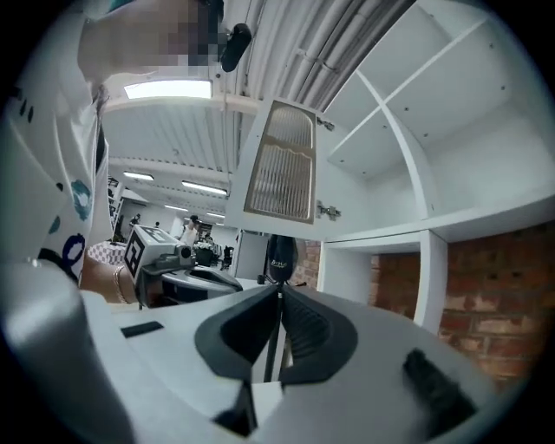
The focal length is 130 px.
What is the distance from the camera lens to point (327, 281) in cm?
36.7

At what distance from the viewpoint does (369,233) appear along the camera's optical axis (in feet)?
0.801

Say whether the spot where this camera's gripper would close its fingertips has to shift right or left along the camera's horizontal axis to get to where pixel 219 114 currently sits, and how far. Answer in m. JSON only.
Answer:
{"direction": "left", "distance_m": 0.839}

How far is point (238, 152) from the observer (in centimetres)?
228.3

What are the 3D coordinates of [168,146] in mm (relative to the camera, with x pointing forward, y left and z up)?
(2011, 2288, 1584)

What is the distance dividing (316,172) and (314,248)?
69.6 cm

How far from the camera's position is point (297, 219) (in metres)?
0.388

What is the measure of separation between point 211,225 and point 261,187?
4826 millimetres

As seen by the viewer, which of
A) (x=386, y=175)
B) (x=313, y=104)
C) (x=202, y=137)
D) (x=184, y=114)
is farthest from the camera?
(x=202, y=137)

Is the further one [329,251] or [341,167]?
[341,167]

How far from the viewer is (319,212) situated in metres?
0.413

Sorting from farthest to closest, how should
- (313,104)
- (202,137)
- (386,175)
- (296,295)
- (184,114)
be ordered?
(202,137) → (184,114) → (313,104) → (386,175) → (296,295)

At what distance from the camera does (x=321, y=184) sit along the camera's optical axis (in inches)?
17.24

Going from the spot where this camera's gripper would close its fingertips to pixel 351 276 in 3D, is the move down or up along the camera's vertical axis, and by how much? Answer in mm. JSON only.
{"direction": "down", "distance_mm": 131}

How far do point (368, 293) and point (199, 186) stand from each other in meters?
3.795

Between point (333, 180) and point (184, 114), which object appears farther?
point (184, 114)

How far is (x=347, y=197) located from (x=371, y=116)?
0.284 m

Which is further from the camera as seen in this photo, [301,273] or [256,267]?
[256,267]

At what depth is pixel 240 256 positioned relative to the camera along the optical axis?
2.209 m

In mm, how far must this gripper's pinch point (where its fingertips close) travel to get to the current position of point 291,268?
596

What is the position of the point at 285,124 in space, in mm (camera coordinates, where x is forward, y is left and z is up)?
(445, -26, 385)

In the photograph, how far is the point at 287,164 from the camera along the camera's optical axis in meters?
0.415

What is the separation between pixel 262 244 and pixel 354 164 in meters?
2.151

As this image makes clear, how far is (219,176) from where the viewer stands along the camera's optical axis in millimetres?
2966

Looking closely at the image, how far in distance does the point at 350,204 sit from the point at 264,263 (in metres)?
2.113

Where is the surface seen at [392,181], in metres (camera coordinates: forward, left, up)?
(0.403, -0.439, 0.158)

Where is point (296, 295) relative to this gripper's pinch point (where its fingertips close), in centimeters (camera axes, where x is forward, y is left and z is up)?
(-1.7, -2.0, -0.1)
